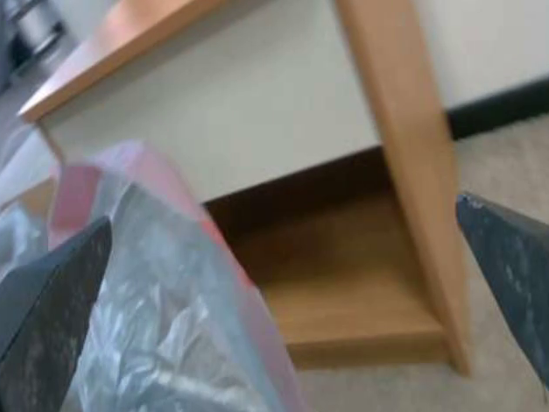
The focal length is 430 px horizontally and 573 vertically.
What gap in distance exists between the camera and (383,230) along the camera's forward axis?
0.644 metres

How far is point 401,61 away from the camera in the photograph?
47.1 cm

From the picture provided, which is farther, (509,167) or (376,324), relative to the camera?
(509,167)

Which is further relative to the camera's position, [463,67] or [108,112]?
[463,67]

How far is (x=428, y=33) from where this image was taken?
0.679 metres

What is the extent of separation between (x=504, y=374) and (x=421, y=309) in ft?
0.345

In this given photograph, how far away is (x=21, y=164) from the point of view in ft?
7.896

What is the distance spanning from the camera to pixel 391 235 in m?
0.630

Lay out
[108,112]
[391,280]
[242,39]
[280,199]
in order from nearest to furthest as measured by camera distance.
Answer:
[242,39]
[108,112]
[391,280]
[280,199]

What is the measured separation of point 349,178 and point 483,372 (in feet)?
1.013

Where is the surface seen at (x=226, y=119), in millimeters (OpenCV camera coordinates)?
(-49, -66, 428)

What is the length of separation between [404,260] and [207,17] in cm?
37.4

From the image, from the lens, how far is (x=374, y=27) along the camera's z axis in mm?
383

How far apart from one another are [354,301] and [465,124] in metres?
0.332

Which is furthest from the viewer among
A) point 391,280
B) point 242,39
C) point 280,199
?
point 280,199

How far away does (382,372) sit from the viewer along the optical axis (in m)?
0.592

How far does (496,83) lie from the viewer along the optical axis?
2.298ft

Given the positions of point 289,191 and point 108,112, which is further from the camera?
point 289,191

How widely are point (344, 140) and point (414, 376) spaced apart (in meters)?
0.289

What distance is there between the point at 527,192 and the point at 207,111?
49.3 centimetres

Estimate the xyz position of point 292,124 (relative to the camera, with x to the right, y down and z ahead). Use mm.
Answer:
(16, -60, 411)

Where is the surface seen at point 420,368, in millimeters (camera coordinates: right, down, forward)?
(188, 156, 569)

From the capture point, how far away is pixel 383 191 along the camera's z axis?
69.1 centimetres
